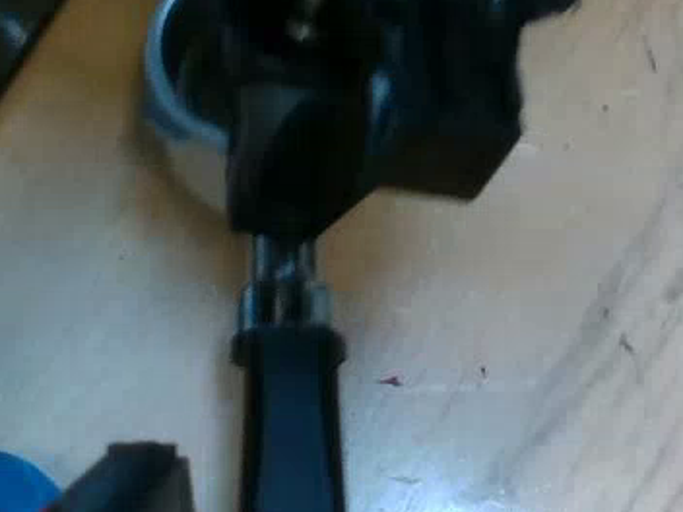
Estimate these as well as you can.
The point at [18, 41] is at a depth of thirty centimetres.
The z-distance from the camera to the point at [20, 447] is twenty-nine centimetres.
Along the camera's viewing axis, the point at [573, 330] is thirty-one centimetres out.
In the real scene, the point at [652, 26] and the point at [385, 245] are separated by eleven centimetres, point to point.
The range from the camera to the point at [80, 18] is thirty-three centimetres.
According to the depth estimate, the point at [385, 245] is thirty-two centimetres from the camera.
